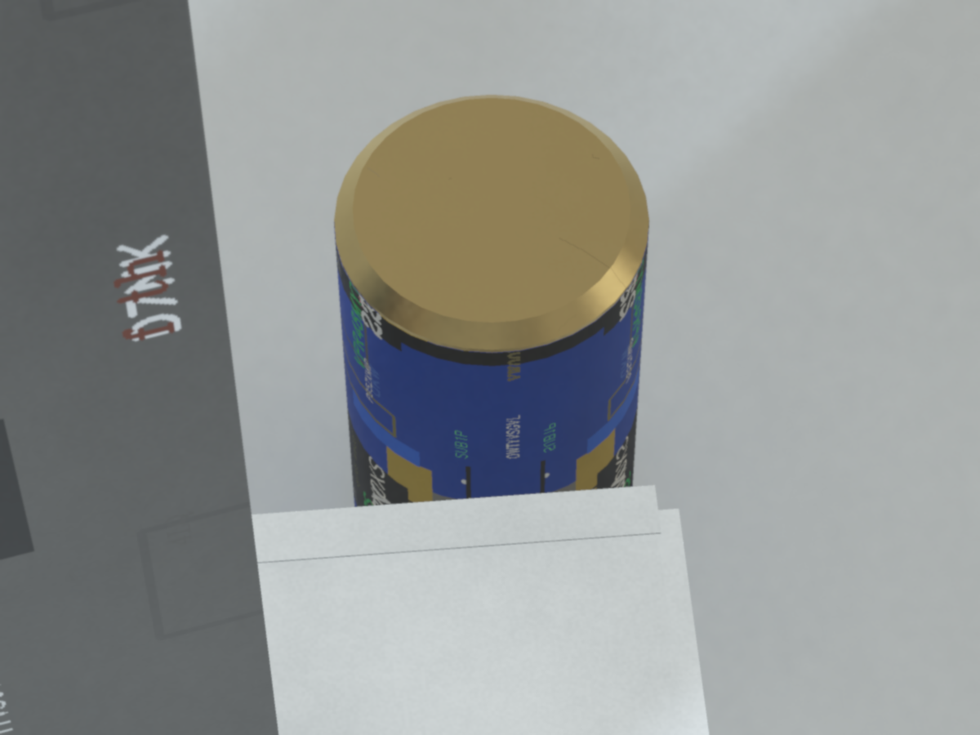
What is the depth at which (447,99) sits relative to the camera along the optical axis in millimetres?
859

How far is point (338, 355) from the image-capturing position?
2.672ft

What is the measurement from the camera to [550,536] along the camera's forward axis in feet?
1.790

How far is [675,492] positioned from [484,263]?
0.432 ft

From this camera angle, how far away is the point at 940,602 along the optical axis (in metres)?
0.776

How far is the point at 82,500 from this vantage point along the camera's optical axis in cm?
36.3

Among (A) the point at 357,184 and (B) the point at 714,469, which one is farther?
(B) the point at 714,469

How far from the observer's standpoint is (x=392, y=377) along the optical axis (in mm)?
696

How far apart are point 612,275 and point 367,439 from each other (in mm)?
81

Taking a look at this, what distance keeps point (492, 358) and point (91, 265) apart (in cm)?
35.0

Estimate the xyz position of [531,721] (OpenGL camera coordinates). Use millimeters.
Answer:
(7, -57, -527)

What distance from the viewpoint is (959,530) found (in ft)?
2.580

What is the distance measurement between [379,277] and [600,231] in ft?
0.154

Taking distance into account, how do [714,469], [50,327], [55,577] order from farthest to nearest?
[714,469], [55,577], [50,327]

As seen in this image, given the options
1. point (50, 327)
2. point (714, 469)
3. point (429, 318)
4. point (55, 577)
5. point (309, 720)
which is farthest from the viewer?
point (714, 469)

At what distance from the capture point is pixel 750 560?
2.566 feet

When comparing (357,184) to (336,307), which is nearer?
(357,184)

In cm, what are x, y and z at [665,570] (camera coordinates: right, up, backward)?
(2.9, -3.3, -54.2)

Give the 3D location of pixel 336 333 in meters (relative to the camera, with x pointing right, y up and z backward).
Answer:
(-0.038, 0.008, -0.818)

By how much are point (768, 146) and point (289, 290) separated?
5.11 inches

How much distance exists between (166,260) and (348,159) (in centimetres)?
51.8

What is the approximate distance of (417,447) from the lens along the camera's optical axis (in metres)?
0.713

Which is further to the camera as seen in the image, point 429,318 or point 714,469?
point 714,469
